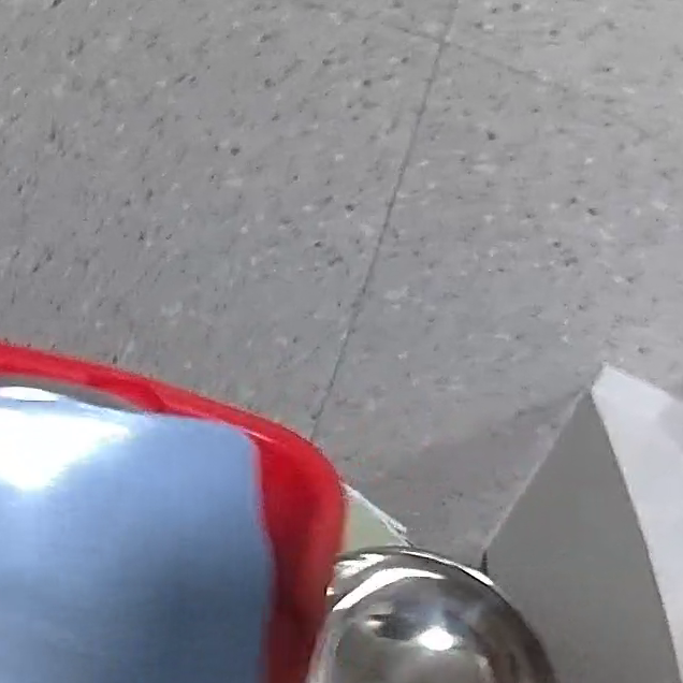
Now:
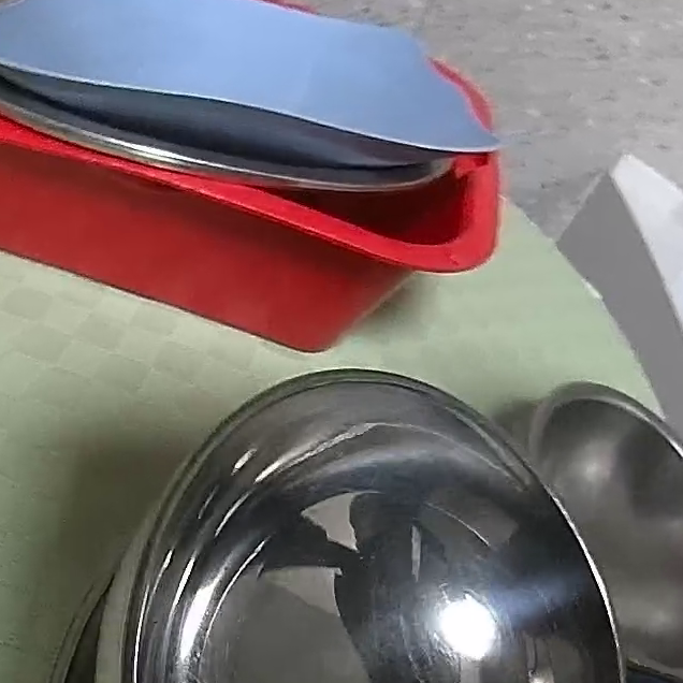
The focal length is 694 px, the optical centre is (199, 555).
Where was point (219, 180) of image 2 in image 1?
moved
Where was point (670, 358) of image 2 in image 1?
[655, 595]
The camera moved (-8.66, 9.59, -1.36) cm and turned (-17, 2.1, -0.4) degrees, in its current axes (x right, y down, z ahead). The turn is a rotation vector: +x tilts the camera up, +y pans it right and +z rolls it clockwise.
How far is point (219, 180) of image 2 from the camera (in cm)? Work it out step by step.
In image 1: it moved, so can't triangulate
Depth by eye ~ 22.9 cm
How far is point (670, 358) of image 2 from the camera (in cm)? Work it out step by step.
In image 1: (655, 595)
Lens distortion: too large to triangulate
Depth by eye ~ 70.5 cm
